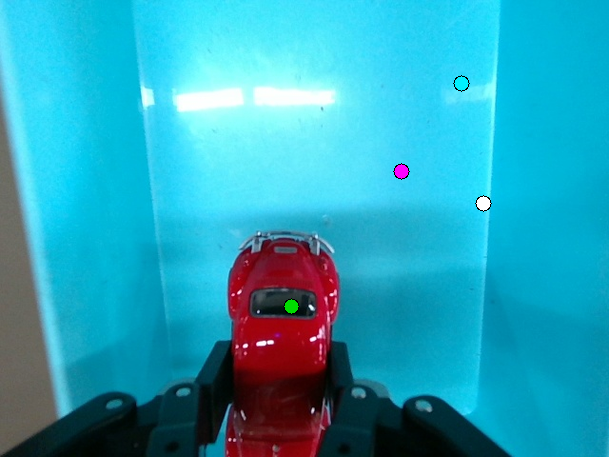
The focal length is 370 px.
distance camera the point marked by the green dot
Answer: 13.6 cm
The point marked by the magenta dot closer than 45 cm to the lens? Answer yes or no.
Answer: yes
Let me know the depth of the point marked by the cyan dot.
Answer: 23.1 cm
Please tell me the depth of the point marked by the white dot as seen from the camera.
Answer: 24.5 cm
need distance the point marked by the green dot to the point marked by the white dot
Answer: 17.1 cm
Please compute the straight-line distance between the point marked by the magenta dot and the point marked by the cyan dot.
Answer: 6.7 cm
